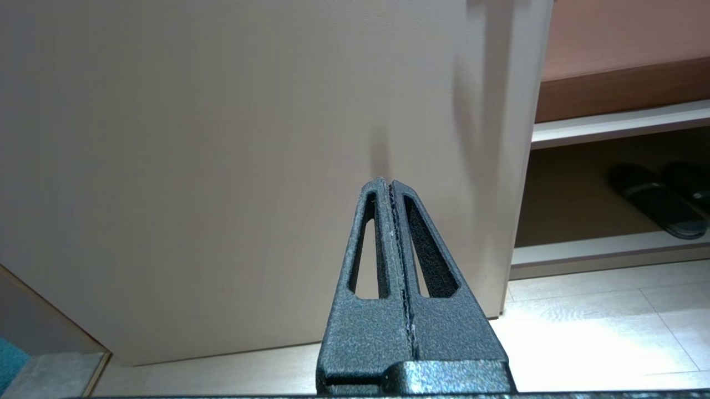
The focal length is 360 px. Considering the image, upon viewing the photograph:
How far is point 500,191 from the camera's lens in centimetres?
61.2

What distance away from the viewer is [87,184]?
54.9 centimetres

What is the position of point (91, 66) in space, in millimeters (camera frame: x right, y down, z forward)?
(-326, -170, 441)

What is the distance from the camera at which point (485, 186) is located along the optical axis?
0.60m

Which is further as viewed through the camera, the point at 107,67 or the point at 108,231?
the point at 108,231

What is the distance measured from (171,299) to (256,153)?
413mm

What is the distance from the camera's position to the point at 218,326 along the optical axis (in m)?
0.81

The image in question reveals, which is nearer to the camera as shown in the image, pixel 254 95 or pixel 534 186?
pixel 254 95

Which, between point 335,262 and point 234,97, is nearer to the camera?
point 234,97

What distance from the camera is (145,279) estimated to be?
0.70 m

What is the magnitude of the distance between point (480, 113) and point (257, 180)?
0.35 metres

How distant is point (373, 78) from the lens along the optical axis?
0.47 m

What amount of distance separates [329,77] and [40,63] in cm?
35.1

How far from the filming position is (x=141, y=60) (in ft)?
1.44

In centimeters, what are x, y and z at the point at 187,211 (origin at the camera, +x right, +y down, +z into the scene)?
(-27.9, 1.1, 59.5)

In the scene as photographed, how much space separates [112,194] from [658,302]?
114.7 centimetres

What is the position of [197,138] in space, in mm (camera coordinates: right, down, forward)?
(-226, -94, 512)

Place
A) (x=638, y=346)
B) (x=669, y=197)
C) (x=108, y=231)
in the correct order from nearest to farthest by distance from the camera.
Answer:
1. (x=108, y=231)
2. (x=638, y=346)
3. (x=669, y=197)

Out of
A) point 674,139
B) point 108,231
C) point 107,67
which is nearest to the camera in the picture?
point 107,67

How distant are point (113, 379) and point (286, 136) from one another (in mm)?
834

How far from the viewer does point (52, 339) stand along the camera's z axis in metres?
0.92

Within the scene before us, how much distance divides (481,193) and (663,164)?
0.82m

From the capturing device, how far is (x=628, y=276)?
89.7 cm
